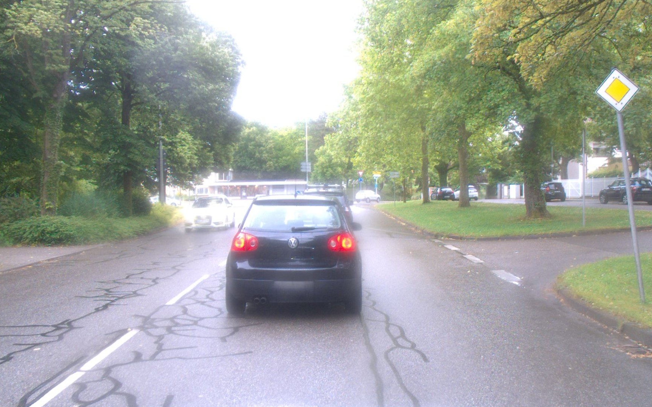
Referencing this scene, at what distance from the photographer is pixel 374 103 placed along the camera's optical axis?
110ft

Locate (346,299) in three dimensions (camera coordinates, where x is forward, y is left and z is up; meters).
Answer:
(7.15, -0.24, -1.08)

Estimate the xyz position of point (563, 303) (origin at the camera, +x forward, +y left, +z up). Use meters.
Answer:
(8.66, -3.42, -1.37)

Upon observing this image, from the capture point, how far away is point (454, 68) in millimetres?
19340

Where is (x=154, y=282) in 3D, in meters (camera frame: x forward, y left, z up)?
(10.56, 2.97, -1.30)

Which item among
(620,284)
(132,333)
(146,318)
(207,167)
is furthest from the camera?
(207,167)

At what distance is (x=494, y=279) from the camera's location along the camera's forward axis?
10.9m

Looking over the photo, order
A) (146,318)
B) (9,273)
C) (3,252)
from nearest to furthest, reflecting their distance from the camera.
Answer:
(146,318) < (9,273) < (3,252)

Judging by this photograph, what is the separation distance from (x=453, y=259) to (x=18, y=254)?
39.4 ft

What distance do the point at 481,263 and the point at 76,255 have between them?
10682 mm

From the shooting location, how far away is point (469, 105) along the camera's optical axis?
2377 centimetres

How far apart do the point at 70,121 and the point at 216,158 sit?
3748 centimetres

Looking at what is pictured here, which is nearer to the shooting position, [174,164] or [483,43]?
[483,43]

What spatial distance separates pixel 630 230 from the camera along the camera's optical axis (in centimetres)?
1845

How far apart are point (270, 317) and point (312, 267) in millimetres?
895

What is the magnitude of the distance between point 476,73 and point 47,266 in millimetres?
15048

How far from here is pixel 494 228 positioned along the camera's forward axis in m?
20.8

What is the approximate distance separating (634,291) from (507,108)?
1129cm

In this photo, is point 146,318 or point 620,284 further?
point 620,284

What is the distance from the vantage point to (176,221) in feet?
116

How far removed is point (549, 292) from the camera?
954 cm

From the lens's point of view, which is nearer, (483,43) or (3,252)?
(483,43)

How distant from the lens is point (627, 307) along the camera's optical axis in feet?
24.0
